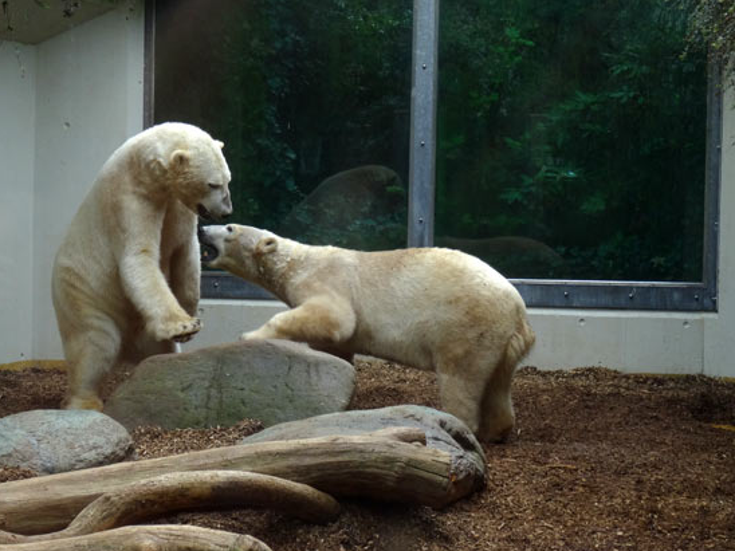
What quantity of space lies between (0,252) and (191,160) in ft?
11.5

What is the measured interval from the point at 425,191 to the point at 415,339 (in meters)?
2.96

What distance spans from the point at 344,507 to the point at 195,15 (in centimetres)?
582

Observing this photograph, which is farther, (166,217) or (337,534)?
(166,217)

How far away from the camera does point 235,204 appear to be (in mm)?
8657

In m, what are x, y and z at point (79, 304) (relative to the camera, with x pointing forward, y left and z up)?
(5.75, 1.48, -0.15)

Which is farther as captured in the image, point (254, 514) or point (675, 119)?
point (675, 119)

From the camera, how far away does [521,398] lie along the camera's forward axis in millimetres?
6930

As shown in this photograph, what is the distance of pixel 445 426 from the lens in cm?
429

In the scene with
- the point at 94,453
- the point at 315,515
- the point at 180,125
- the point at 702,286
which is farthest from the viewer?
the point at 702,286

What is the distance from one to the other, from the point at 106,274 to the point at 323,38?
11.4 feet

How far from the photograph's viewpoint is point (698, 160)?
819 centimetres

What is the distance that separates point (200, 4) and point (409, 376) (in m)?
3.31

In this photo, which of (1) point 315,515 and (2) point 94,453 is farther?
(2) point 94,453

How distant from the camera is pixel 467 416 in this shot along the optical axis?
17.5ft

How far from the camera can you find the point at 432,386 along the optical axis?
7362 millimetres

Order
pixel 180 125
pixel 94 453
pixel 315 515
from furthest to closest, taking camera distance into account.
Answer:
pixel 180 125, pixel 94 453, pixel 315 515

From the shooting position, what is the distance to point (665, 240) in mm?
8210

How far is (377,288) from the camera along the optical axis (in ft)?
18.6

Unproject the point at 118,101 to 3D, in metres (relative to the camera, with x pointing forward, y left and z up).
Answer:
(8.49, 1.90, 1.33)

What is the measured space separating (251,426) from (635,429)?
7.25ft

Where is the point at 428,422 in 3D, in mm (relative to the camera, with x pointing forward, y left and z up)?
(4234, -230, -556)

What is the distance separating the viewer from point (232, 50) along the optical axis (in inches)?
339
